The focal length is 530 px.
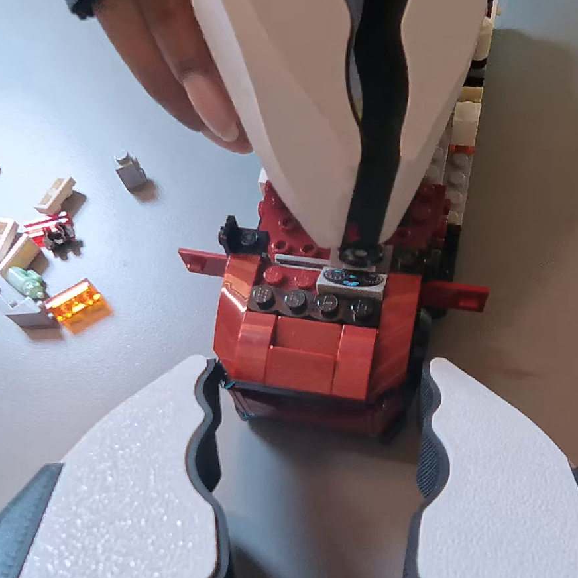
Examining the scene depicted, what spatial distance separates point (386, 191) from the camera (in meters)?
0.128

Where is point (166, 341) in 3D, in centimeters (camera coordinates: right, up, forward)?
(-3.9, -1.9, 17.5)

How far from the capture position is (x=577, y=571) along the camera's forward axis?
0.065m

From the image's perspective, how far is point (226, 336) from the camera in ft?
0.439

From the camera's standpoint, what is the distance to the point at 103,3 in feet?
0.440

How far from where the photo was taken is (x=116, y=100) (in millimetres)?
243

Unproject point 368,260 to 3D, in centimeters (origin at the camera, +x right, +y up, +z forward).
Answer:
(1.9, 0.5, 13.2)

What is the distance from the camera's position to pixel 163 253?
0.196 meters

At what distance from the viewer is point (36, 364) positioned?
0.178 metres

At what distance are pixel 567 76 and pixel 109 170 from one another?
0.175 m

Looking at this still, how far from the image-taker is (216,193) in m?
0.207

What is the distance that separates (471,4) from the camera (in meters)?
0.129

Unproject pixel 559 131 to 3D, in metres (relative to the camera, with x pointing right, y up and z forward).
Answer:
(0.096, 0.052, 0.199)
